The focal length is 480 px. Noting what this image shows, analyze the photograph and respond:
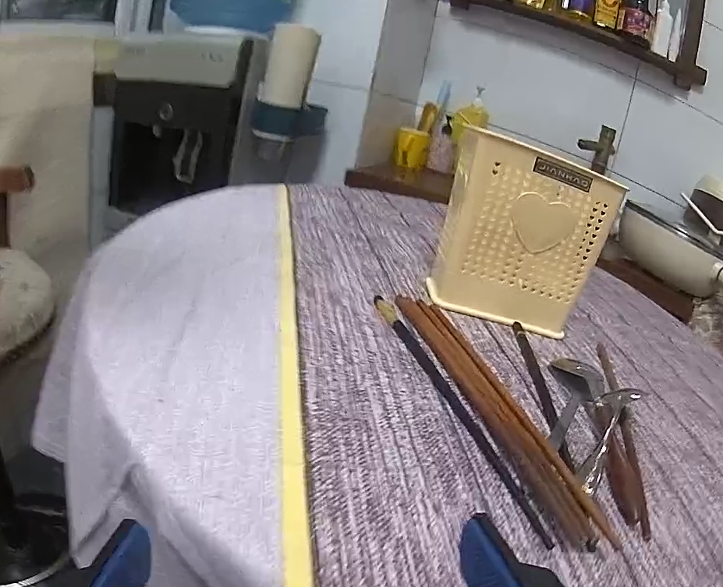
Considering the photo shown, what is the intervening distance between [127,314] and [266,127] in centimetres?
68.7

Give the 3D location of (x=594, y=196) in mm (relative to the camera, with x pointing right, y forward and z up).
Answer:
(194, 364, 89)

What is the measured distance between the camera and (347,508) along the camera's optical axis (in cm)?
18.6

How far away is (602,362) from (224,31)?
905 mm

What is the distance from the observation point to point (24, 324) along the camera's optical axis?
443 millimetres

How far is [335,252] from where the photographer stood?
47.6 centimetres

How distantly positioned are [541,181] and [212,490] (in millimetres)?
326

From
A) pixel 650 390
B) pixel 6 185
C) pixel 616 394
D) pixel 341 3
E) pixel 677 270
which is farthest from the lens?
pixel 341 3

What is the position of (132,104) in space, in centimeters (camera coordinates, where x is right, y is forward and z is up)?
(-46.2, 88.5, 42.9)

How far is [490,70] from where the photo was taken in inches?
49.63

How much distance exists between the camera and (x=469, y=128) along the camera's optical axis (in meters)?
0.374

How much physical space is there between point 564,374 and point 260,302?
23.8cm

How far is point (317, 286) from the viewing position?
38.8cm

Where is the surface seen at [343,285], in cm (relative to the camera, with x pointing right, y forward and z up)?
(-1.5, 40.0, 0.7)

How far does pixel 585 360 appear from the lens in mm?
398

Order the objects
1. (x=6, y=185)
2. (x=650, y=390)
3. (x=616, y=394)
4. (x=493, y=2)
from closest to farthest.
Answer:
1. (x=616, y=394)
2. (x=650, y=390)
3. (x=6, y=185)
4. (x=493, y=2)

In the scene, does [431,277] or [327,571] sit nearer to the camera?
[327,571]

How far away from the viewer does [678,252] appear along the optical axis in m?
0.814

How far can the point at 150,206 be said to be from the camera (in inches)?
38.82

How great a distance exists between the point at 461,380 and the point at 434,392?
0.020 m

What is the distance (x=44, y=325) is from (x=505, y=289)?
499 millimetres

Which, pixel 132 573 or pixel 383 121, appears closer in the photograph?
pixel 132 573

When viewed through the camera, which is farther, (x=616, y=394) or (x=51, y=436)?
(x=51, y=436)
